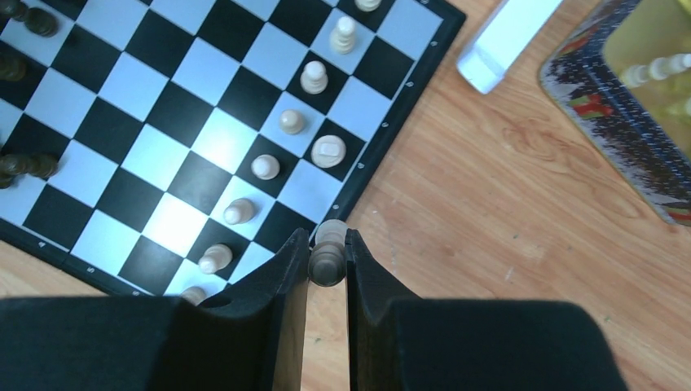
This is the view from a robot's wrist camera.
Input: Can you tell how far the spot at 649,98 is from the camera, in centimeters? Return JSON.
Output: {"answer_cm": 26.2}
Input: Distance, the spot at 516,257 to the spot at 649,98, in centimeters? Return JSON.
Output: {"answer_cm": 15.6}
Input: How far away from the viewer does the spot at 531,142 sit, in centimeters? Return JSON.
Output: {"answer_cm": 26.0}
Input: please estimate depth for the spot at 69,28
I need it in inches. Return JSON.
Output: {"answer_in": 8.3}
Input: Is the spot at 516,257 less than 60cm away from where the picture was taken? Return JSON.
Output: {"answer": true}
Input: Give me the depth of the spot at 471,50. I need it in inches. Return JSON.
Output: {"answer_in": 8.9}
